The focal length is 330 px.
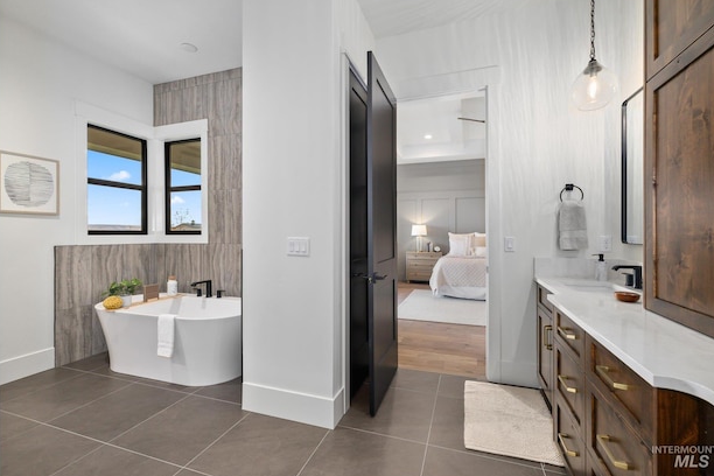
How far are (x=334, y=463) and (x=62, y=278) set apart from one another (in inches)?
115

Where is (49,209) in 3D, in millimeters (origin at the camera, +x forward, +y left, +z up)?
(2902, 2641, 247)

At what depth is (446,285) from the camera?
5853mm

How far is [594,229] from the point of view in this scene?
2419 mm

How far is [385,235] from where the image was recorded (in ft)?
8.41

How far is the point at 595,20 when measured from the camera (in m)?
2.40

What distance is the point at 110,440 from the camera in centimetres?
190

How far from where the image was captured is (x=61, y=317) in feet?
9.81

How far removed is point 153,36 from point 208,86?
2.37 ft

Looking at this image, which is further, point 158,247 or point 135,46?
point 158,247

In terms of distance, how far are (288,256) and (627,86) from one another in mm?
2572

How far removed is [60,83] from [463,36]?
140 inches

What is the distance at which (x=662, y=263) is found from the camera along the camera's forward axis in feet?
4.21

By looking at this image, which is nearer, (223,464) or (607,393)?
(607,393)

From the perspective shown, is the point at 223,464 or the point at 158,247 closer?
the point at 223,464

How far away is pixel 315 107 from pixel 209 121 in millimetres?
2131

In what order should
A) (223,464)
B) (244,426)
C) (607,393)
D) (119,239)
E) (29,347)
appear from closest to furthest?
(607,393), (223,464), (244,426), (29,347), (119,239)

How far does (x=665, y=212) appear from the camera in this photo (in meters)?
1.26

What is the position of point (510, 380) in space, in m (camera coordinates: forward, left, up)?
(2.59, -1.21, -1.12)

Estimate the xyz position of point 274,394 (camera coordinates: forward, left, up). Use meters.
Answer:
(2.15, 0.53, -1.01)

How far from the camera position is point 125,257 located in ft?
11.7

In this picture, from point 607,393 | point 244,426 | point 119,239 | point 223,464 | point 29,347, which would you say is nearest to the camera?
point 607,393

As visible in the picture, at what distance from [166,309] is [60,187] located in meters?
1.43
